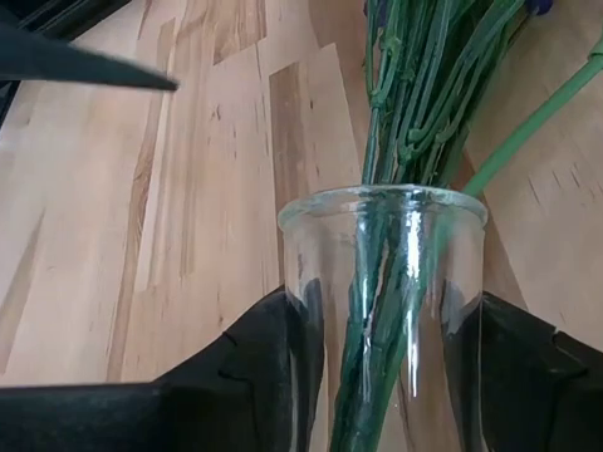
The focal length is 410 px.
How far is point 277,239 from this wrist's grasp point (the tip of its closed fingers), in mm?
85

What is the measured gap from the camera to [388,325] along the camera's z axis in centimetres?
8.0

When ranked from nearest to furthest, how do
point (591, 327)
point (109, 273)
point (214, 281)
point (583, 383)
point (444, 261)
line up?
point (583, 383) → point (444, 261) → point (591, 327) → point (214, 281) → point (109, 273)

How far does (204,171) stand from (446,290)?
0.597ft

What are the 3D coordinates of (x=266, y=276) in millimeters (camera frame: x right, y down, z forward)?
(-14, 22, 178)

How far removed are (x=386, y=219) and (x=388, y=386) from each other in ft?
0.109

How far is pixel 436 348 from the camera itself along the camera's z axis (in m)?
0.079

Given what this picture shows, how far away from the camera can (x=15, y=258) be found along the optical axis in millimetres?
300

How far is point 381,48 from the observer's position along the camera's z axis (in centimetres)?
11.4

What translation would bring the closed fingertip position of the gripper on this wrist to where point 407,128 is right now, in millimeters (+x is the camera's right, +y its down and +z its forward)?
(6, -45, 1)

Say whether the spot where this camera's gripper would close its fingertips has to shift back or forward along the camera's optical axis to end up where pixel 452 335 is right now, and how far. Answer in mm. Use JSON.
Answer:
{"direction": "back", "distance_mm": 28}

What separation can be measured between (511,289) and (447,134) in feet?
0.178

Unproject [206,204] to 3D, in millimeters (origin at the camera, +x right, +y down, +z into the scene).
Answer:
(-49, -12, 222)

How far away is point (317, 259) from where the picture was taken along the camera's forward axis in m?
0.086

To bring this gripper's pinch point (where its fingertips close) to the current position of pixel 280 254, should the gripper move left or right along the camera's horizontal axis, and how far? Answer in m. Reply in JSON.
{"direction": "left", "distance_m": 0.031}

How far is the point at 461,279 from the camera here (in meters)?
0.082

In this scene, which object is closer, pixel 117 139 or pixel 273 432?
pixel 273 432

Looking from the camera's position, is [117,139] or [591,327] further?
[117,139]

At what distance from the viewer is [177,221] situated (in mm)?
228

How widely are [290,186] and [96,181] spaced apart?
0.167 meters

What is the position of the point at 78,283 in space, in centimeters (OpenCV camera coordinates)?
(-12.8, 3.3, 24.9)

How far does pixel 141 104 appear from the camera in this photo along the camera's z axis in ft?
1.025

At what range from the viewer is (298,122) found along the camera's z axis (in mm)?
213

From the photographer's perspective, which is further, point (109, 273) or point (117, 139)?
point (117, 139)

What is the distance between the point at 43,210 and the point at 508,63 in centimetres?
31.5

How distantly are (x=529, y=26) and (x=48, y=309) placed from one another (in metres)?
0.291

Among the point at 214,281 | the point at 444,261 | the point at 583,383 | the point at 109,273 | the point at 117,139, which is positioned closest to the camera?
the point at 583,383
